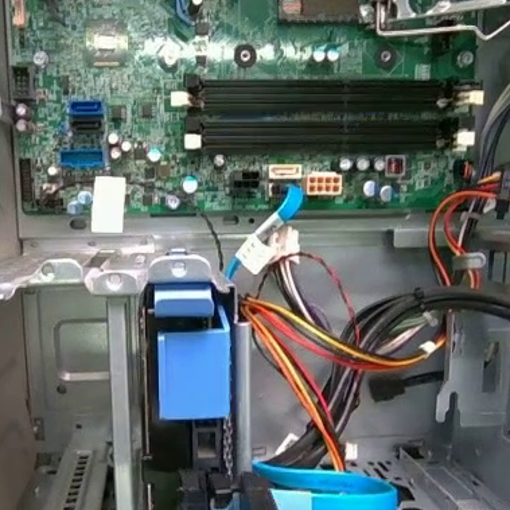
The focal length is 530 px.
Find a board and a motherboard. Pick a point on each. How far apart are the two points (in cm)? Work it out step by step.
Board: at (128, 71), depth ≈ 27.6 cm
Motherboard: at (211, 82), depth ≈ 27.5 cm
Offset across the image ≈ 4.4 cm
Depth offset = 27.6 − 27.5 = 0.1 cm
Total distance = √(offset across the image² + depth offset²) = √(4.4² + 0.1²) = 4.4 cm
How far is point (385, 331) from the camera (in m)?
0.272
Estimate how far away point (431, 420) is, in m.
0.332
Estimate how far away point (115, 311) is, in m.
0.155
